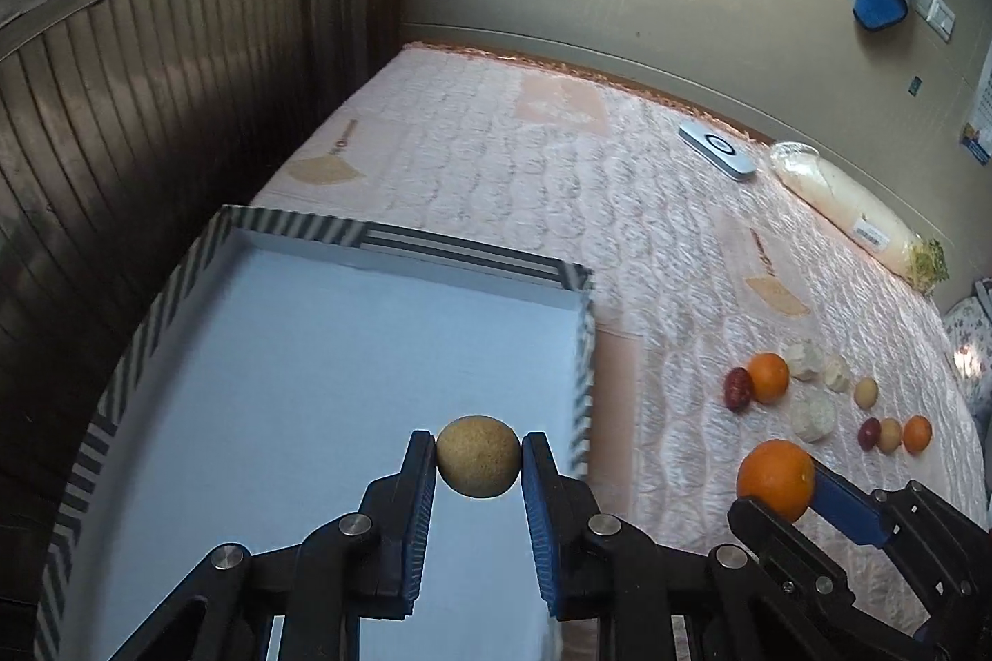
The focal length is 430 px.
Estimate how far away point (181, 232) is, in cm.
33.7
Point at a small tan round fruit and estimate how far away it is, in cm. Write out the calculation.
Location: (478, 467)
Edges: (478, 415), (478, 499)
Size in the image = 499 - 415 = 84 px
Physical size: about 2.4 cm
Distance = focal length * physical size / size in the image = 430 * 2.4 / 84 = 12.3 cm
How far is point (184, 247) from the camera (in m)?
0.346
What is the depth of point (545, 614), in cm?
15.8
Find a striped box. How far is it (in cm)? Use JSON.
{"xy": [137, 337], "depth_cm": 16.6}
